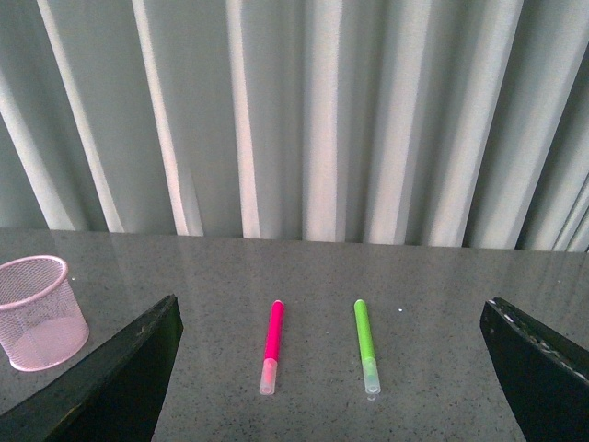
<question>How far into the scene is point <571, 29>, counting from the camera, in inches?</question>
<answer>17.5 inches</answer>
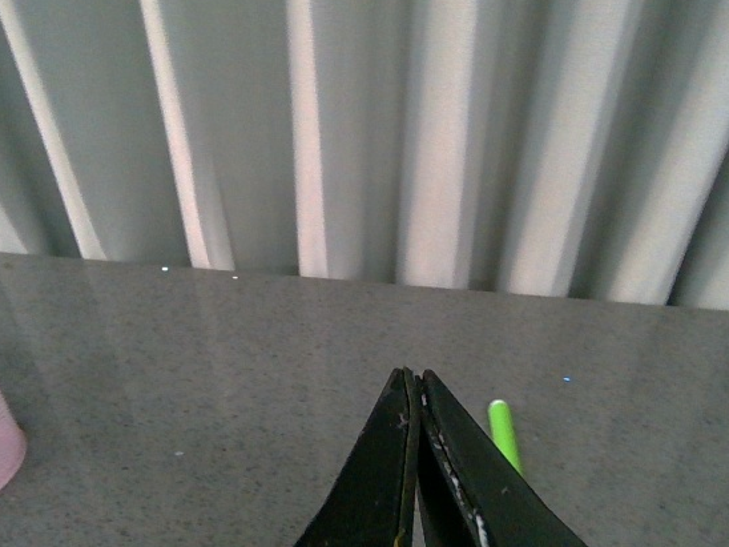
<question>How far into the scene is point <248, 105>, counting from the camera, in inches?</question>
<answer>20.0 inches</answer>
